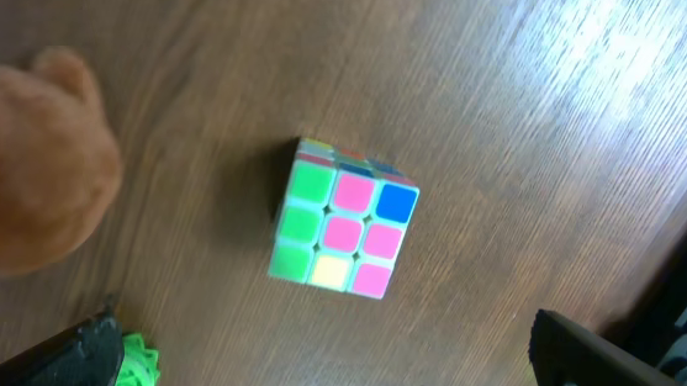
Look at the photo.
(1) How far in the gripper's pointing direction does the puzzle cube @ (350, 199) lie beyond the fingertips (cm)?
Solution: Approx. 8.5 cm
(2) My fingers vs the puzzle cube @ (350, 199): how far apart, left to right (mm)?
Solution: Right: 15 mm
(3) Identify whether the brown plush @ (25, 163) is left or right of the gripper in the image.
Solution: Left
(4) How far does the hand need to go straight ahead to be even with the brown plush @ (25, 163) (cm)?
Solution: Approx. 6.9 cm
